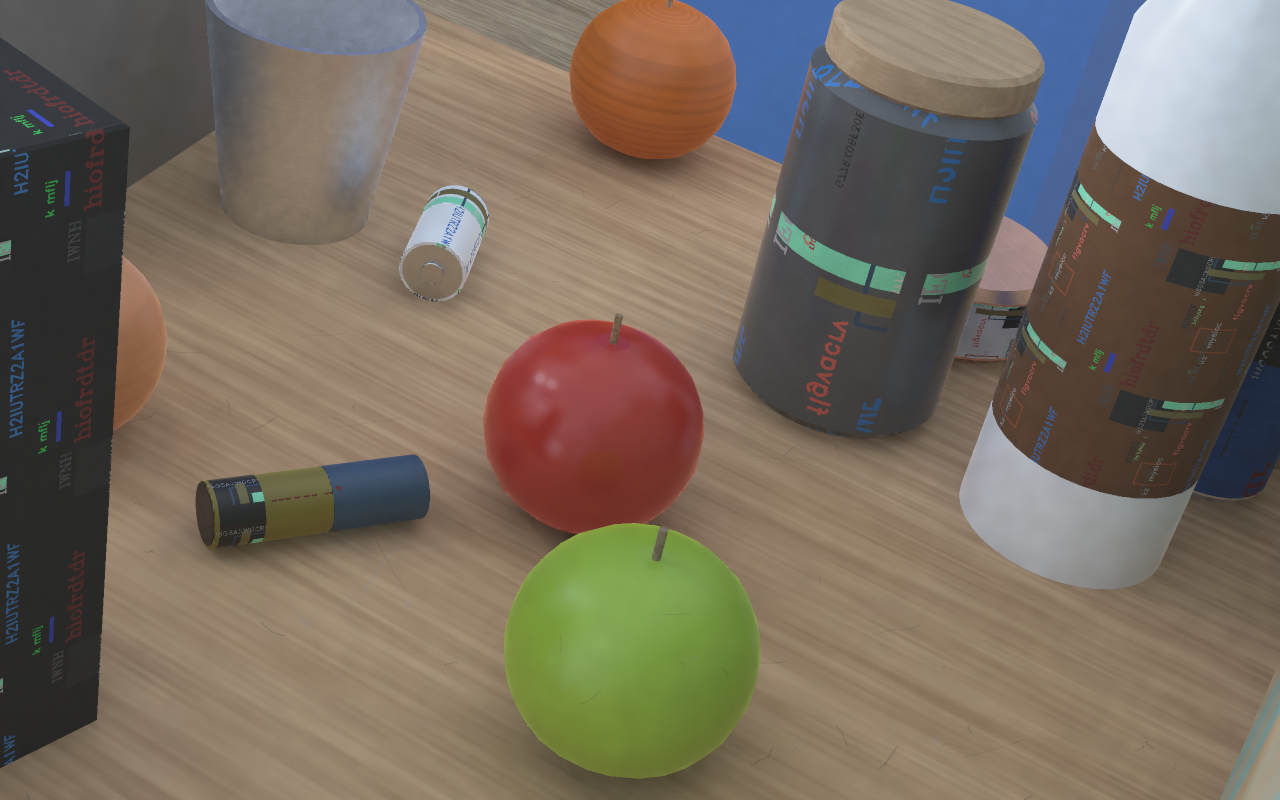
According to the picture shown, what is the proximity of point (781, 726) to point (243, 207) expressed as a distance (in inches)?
12.29

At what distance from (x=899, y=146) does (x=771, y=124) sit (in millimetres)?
1468

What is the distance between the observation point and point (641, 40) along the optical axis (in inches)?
31.90

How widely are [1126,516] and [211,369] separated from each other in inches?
12.56

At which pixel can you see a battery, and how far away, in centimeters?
(444, 243), 70.1 centimeters

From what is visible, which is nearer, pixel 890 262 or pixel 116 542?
pixel 116 542

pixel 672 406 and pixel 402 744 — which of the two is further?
pixel 672 406

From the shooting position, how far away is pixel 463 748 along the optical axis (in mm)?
520

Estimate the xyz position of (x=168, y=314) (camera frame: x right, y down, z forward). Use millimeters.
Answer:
(-171, -31, 670)

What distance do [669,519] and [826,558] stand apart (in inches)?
2.16

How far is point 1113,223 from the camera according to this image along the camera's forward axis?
0.583 m

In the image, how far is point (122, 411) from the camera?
0.576m

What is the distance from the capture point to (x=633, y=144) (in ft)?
2.719

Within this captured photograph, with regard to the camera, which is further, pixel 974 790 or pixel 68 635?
pixel 974 790

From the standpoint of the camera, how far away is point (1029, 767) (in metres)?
0.561

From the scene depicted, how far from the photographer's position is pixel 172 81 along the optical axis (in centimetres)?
74.3

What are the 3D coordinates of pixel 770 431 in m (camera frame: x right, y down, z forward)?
(0.048, 0.012, 0.686)

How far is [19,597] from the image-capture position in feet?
1.484
